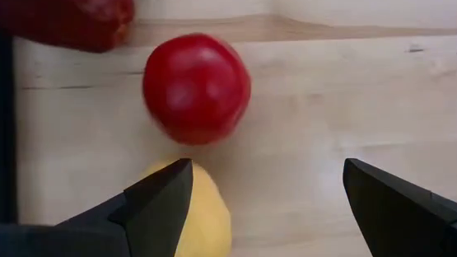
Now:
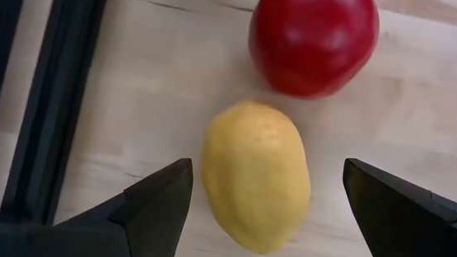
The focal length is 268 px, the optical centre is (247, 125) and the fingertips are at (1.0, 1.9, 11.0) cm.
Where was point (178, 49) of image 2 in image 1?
[94, 123]
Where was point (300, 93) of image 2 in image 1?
[202, 141]
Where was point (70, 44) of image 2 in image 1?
out of view
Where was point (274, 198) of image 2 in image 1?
[196, 241]
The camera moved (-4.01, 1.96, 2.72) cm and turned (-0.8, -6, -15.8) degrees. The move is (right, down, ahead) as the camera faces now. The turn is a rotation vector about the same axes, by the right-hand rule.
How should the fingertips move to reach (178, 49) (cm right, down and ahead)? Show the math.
Same point in image 1: (94, 123)
Lens distortion: small
Without the rotation = (94, 123) rotated by (0.8, 6, 15.8) degrees = (135, 84)
Shift in x = 135 - 178 = -43 px
Pixels from centre = 135 - 247 = -112 px
Depth = (focal length * move right - pixels from centre * move ahead) / shift = (268 * (-4.01) - (-112) * 2.72) / (-43) = (-1074.68 - (-304.64)) / (-43) = -770.04 / (-43) = 17.9 cm
Right of the camera = (x - centre x) * depth / focal length = (178 - 247) * 17.9 / 268 = -4.6 cm
Down from the camera = (y - centre y) * depth / focal length = (49 - 125) * 17.9 / 268 = -5.1 cm
From the fingertips = (right, down, depth) - fingertips = (-4.6, -5.1, 17.9) - (1.0, 1.9, 11.0) = (-5.6, -7.0, 6.9) cm
Between the fingers? no
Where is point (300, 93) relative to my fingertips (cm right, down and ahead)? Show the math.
Same point in image 1: (202, 141)
Lens distortion: small
Without the rotation = (202, 141) rotated by (0.8, 6, 15.8) degrees = (228, 128)
Shift in x = 228 - 300 = -72 px
Pixels from centre = 228 - 247 = -19 px
Depth = (focal length * move right - pixels from centre * move ahead) / shift = (268 * (-4.01) - (-19) * 2.72) / (-72) = (-1074.68 - (-51.68)) / (-72) = -1023 / (-72) = 14.2 cm
Right of the camera = (x - centre x) * depth / focal length = (300 - 247) * 14.2 / 268 = 2.8 cm
Down from the camera = (y - centre y) * depth / focal length = (93 - 125) * 14.2 / 268 = -1.7 cm
From the fingertips = (right, down, depth) - fingertips = (2.8, -1.7, 14.2) - (1.0, 1.9, 11.0) = (1.8, -3.6, 3.2) cm
Between the fingers? no
